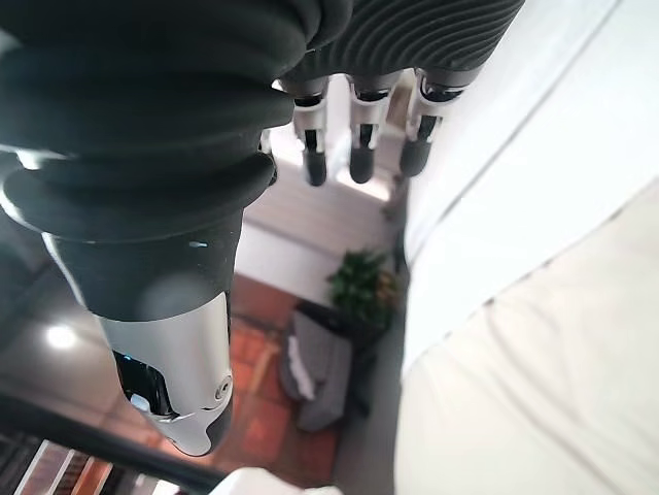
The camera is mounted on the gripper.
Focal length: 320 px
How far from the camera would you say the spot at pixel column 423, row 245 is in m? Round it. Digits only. 1.18
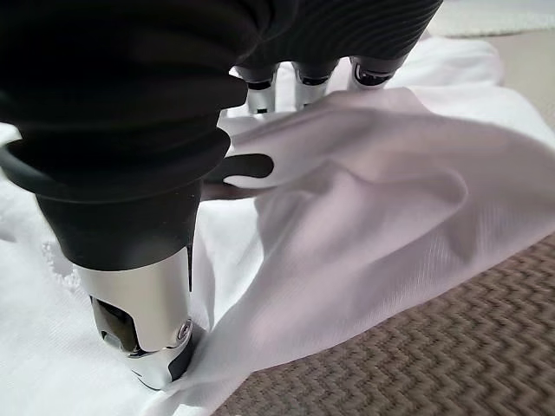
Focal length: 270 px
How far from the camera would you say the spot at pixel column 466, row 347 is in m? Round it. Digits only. 0.08
